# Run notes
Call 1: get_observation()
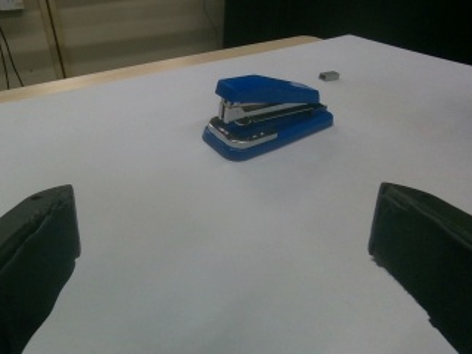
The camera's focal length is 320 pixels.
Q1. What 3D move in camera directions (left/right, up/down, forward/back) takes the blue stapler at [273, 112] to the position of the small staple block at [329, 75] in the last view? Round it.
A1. 4in to the right, 3in up, 5in forward.

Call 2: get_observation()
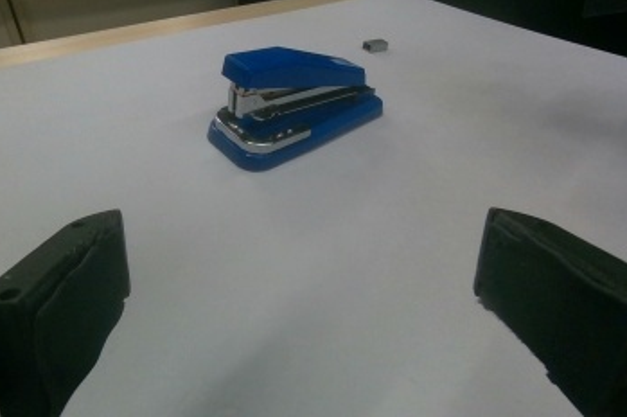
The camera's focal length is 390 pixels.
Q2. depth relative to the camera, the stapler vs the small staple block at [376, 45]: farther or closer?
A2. Closer.

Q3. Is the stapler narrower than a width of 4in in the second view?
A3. Yes.

